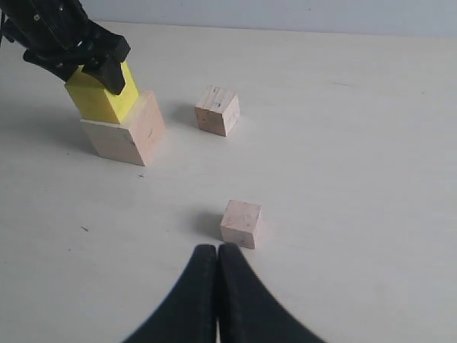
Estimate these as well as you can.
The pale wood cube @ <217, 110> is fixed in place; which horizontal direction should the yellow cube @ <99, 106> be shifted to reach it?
right
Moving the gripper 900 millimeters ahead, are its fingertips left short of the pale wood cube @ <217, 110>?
nope
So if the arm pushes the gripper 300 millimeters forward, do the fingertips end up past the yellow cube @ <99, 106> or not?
nope
